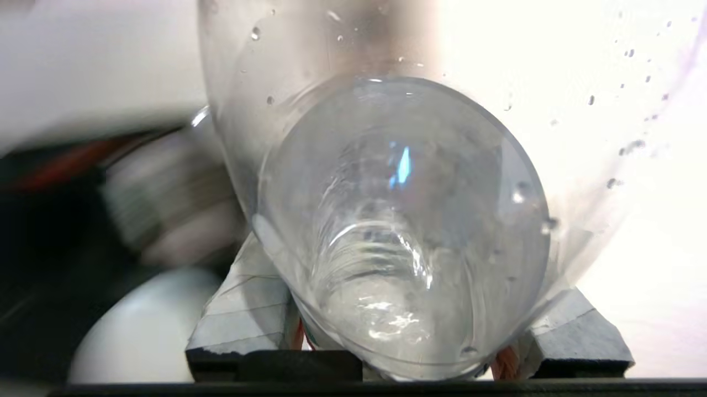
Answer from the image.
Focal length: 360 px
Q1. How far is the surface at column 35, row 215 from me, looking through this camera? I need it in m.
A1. 0.310 metres

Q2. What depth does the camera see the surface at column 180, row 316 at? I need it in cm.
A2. 31.0 centimetres

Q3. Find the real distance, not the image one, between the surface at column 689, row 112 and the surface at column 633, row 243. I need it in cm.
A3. 16.4 centimetres

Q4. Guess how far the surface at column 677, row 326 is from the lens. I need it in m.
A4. 0.267 metres

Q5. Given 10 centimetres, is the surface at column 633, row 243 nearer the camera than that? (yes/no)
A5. No

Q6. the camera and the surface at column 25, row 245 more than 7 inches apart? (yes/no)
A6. Yes

